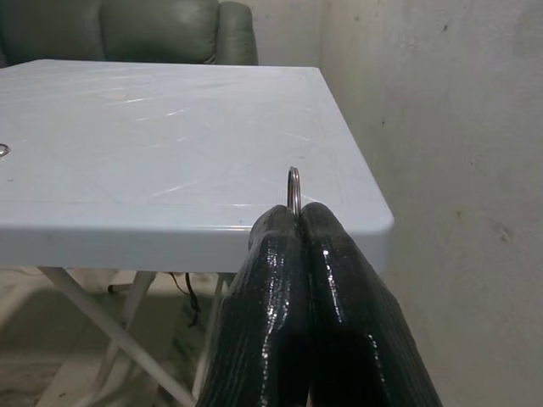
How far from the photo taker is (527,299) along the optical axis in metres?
0.287

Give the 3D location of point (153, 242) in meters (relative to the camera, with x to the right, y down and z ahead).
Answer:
(-0.091, 0.032, 0.257)

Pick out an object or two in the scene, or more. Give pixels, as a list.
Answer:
- thin metal ring [294,189]

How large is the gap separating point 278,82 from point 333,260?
0.722m

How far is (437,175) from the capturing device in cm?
45.8

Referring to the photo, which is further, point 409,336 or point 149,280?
point 149,280

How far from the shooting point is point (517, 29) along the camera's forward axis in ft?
1.025

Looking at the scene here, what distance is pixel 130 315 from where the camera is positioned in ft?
1.955

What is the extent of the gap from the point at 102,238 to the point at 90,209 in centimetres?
2.8

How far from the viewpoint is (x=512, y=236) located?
30.7 centimetres

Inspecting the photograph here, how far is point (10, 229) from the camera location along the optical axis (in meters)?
0.261

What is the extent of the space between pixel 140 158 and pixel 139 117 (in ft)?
0.518

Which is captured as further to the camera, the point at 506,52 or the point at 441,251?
the point at 441,251

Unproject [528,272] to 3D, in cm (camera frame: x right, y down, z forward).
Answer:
(21.4, 6.1, 28.7)

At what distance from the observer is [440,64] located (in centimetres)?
46.2

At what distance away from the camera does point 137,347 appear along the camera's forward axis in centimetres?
60.3

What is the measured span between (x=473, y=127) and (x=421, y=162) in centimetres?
13.8
